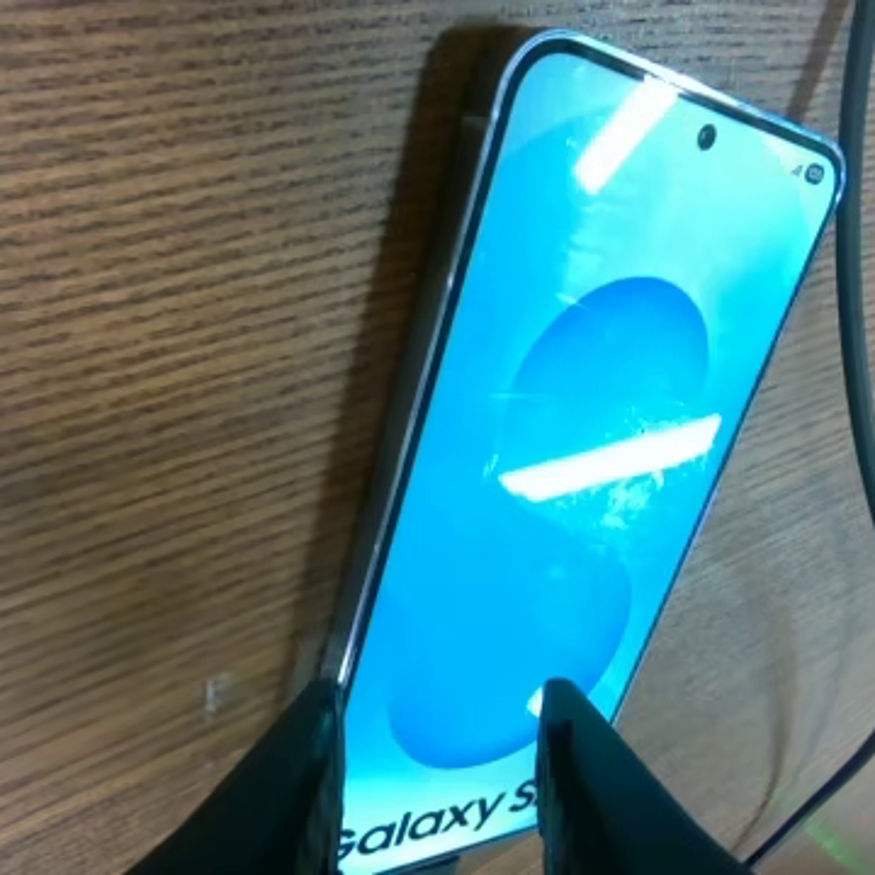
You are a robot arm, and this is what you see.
1. Across and up/down, how far is the phone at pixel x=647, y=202 from where the TCP is pointing?
Right: 2.8 cm and up: 5.4 cm
2. how far forward must the claw go to be level with the phone
4.0 cm
